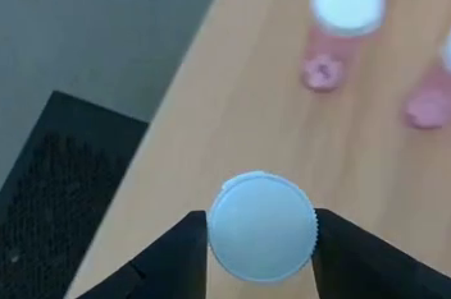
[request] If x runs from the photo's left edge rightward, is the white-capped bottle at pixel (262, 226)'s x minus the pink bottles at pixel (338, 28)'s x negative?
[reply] yes
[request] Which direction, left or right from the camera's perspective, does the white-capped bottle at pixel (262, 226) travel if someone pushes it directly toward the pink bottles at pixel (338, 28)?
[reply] right
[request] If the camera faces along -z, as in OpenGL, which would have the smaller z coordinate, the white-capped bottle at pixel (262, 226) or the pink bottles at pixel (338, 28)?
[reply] the pink bottles
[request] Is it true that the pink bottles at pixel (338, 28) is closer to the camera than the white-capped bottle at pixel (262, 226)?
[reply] no
